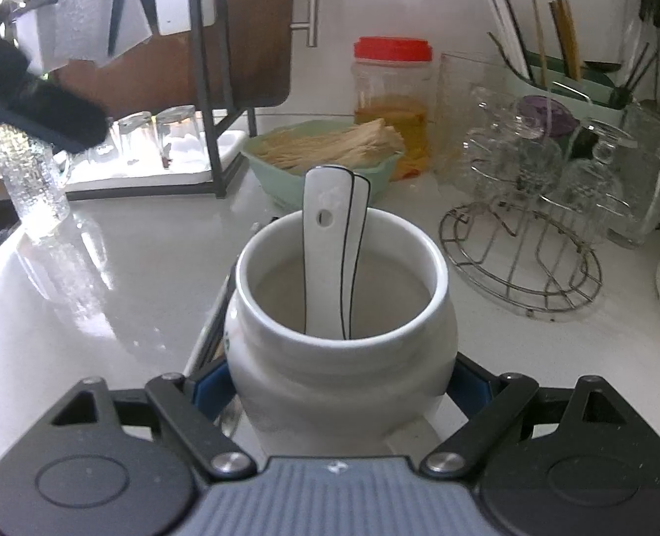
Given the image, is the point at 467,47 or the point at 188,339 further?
the point at 467,47

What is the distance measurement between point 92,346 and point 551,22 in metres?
0.630

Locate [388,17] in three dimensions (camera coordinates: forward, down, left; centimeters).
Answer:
(38.6, -32.4, -7.3)

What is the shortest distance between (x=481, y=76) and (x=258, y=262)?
38.3cm

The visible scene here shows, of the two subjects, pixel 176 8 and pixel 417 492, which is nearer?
pixel 417 492

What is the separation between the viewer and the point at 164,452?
54 mm

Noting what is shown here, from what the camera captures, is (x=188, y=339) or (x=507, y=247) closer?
(x=188, y=339)

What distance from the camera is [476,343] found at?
0.243 m

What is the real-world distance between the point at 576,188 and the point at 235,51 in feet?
1.343

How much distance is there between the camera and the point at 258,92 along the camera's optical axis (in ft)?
1.319

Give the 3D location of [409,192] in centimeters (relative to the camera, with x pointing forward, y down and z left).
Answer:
(40.7, -8.7, -9.1)

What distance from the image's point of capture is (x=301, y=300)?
0.131 metres

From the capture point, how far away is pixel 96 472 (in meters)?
0.045

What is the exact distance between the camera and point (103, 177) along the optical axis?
43.1cm

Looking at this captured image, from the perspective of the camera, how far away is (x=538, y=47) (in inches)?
14.25

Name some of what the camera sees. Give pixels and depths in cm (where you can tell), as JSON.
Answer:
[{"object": "pale green basket", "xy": [284, 182], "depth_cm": 31.8}, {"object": "white ceramic spoon", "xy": [329, 241], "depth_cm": 11.8}, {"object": "white ceramic jar", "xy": [341, 345], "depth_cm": 8.1}, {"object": "wire stand", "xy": [521, 271]}, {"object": "black metal dish rack", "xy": [201, 79], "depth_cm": 31.4}, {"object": "red lid", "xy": [392, 50], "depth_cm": 34.2}]

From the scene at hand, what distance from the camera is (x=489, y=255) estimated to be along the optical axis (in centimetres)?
31.5

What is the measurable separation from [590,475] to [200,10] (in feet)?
1.315
